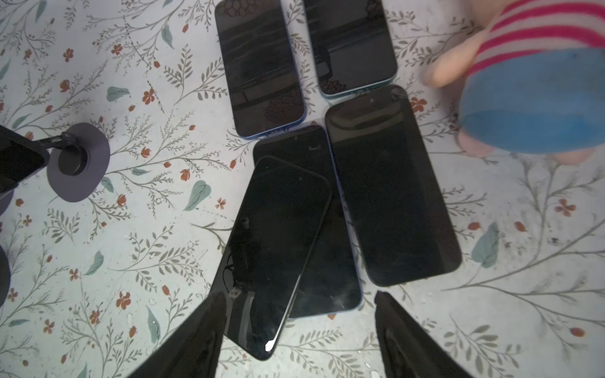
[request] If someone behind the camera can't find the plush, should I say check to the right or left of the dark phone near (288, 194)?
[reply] right
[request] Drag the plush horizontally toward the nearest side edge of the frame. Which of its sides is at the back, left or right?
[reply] left
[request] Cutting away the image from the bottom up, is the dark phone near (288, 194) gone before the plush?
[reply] yes
